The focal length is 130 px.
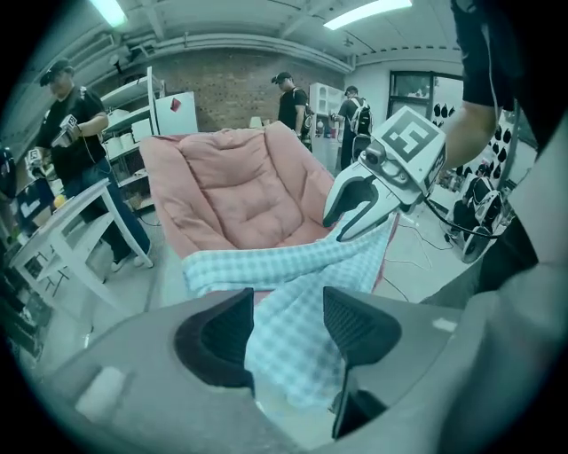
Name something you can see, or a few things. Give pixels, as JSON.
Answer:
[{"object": "cloth", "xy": [293, 267]}]

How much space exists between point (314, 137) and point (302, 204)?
2.720m

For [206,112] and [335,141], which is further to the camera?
[335,141]

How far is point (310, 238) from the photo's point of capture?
547mm

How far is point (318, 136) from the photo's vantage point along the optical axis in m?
2.608

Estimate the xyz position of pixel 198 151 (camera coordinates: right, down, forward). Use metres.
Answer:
(-0.289, -0.232, 0.370)

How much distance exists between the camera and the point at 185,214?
263 millimetres

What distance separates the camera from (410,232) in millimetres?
1189

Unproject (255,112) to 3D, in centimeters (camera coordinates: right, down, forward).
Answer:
(-57.4, -205.3, 208.4)

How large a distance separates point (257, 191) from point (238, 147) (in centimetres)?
19.2

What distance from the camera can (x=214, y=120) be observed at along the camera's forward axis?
1.851 m

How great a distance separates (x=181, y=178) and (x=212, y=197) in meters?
0.127

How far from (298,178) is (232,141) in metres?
0.314

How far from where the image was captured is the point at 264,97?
6.501 ft

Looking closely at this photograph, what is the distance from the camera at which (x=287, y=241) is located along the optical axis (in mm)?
558

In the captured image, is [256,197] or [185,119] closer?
[256,197]

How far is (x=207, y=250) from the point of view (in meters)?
0.241

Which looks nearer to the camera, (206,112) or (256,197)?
(256,197)
